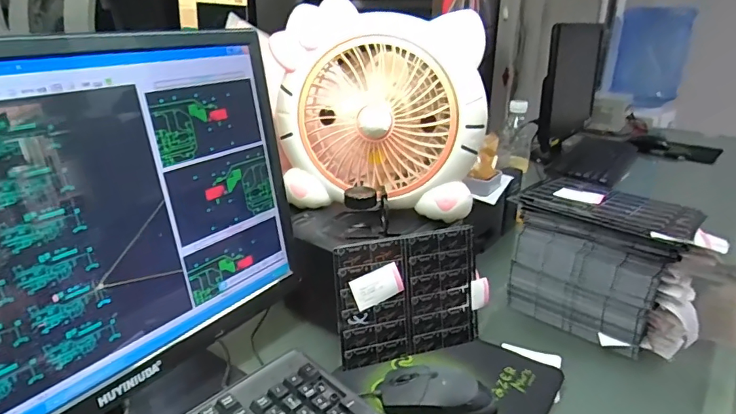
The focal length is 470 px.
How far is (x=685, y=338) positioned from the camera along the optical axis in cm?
56.8

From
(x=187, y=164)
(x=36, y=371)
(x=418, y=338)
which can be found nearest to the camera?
(x=36, y=371)

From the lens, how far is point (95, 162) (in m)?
0.380

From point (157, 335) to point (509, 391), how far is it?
362mm

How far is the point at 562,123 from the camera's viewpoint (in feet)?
5.230

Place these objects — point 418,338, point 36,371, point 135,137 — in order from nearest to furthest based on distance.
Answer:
1. point 36,371
2. point 135,137
3. point 418,338

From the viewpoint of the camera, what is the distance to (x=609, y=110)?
1787 mm

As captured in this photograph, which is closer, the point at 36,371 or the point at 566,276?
the point at 36,371

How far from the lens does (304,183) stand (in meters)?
0.633

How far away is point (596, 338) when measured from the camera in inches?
23.43

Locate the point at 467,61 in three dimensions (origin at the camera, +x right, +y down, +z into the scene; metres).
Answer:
(0.118, -0.172, 0.562)

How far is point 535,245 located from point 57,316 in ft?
1.729

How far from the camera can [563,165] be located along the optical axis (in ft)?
4.903

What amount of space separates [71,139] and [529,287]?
54.9 centimetres

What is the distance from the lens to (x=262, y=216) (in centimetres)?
52.8

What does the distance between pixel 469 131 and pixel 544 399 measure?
310mm

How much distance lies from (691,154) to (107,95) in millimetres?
1815

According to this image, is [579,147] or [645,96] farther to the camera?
[645,96]

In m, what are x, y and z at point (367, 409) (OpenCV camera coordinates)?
(0.000, 0.189, 0.444)

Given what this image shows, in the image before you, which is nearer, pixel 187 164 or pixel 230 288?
pixel 187 164

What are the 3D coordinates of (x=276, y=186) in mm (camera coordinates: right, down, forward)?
(-103, -23, 538)

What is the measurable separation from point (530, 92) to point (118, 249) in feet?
5.893

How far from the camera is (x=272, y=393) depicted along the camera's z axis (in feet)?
1.480
